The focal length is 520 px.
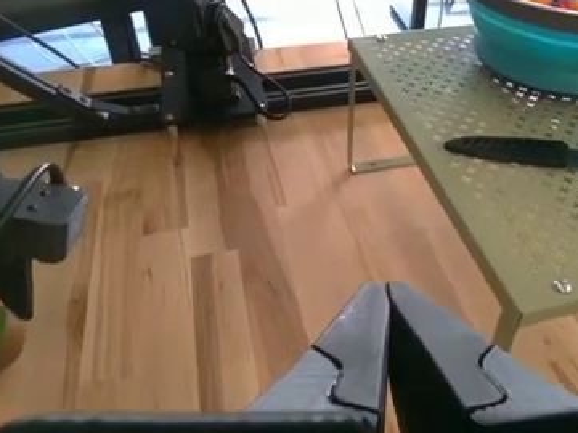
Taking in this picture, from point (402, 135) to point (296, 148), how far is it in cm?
25.0

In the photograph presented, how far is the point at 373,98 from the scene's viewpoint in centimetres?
67.3

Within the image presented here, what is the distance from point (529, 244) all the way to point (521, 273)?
0.076ft

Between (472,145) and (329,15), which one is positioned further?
(329,15)

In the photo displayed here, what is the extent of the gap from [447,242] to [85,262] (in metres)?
0.337

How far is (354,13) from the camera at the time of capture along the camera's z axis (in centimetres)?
290.5

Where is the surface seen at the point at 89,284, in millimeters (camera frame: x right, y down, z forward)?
(-174, 60, 476)

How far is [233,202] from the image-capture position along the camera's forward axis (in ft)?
1.791

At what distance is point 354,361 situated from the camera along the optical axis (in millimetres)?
69

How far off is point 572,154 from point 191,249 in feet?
1.103

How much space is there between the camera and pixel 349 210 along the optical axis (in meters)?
0.528

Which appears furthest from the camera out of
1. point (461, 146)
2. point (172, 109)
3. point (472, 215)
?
point (172, 109)

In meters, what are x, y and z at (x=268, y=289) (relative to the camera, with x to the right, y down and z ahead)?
(-0.016, 0.064, 0.460)

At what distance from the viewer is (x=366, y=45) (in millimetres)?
461

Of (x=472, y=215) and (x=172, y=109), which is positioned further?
(x=172, y=109)

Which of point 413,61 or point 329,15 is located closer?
point 413,61

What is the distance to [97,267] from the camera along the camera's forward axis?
491 millimetres

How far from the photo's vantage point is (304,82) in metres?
0.705

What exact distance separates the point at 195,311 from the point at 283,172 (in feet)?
0.651

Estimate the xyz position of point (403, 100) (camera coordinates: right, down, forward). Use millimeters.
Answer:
(89, -90, 393)

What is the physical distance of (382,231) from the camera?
50.3 cm

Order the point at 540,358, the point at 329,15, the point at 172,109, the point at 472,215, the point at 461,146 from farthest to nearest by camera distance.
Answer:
1. the point at 329,15
2. the point at 172,109
3. the point at 540,358
4. the point at 461,146
5. the point at 472,215

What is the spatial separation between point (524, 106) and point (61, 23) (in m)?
0.731
